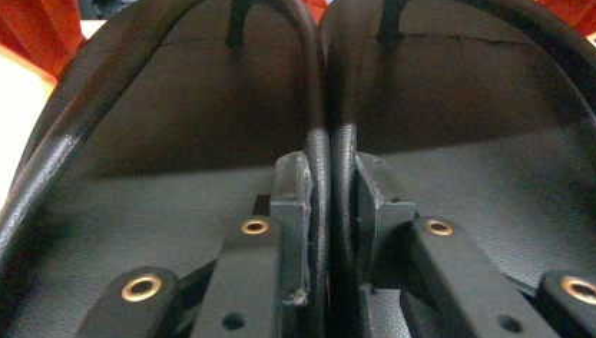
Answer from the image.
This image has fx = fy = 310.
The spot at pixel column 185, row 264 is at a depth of 10.1 centimeters.
